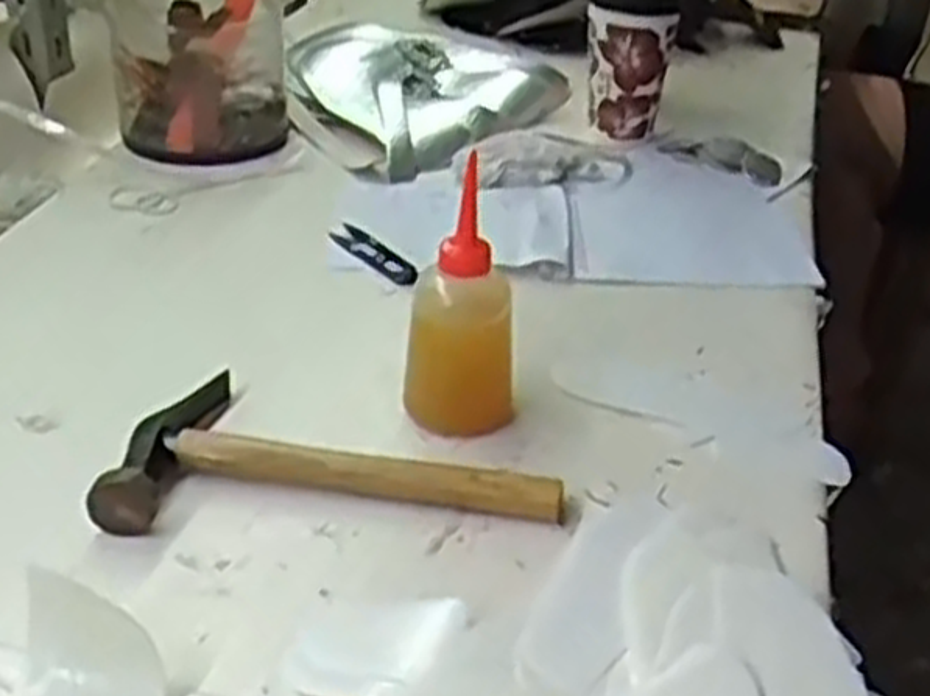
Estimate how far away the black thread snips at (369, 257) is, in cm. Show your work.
Endpoints: (332, 230), (414, 284)
Physical size ~ 7.3 cm
Size in the image = sqrt((414 - 332)**2 + (284 - 230)**2) = 98 px
Focal length ~ 1220 px
Distance from the camera = focal length * physical size / size in the image = 1220 * 7.3 / 98 = 90.9 cm
